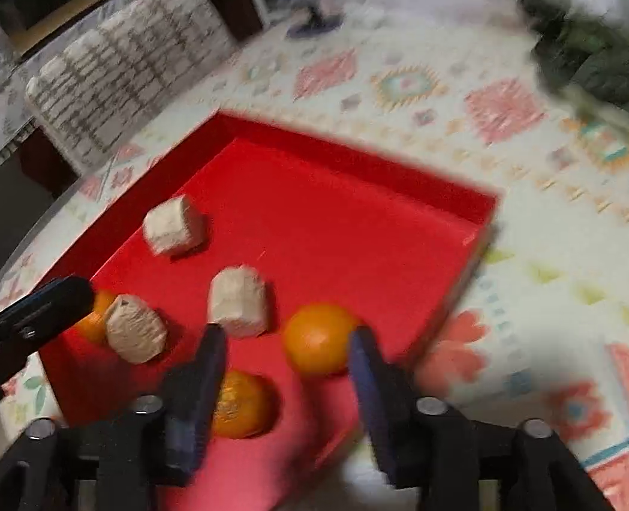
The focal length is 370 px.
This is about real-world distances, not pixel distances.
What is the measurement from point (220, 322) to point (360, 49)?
0.336m

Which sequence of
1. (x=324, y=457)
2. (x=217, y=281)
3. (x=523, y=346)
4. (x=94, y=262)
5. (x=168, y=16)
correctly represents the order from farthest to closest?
(x=168, y=16)
(x=94, y=262)
(x=217, y=281)
(x=523, y=346)
(x=324, y=457)

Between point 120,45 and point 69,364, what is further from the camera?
point 120,45

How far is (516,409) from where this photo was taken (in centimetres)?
13.8

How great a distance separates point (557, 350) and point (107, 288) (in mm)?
287

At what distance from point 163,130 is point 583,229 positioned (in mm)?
399

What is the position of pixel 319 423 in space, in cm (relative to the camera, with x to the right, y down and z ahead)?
(0.4, 7.7, 15.7)

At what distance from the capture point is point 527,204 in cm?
19.7

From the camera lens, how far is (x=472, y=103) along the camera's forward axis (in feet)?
0.863

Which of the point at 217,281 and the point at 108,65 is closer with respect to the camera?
the point at 217,281

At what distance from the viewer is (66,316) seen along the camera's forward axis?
12.1 cm

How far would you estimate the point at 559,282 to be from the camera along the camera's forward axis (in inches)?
6.50

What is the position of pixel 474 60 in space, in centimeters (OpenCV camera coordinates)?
(16.1, -18.7, 30.0)

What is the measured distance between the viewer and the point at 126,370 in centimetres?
19.6

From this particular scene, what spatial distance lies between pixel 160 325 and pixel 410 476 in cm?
16.1

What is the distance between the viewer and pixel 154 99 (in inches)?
22.42

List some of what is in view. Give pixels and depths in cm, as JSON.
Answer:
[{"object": "red tray", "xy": [351, 184], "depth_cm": 23.8}, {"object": "orange", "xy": [318, 345], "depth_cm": 14.7}]

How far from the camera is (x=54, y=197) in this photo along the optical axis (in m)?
1.266
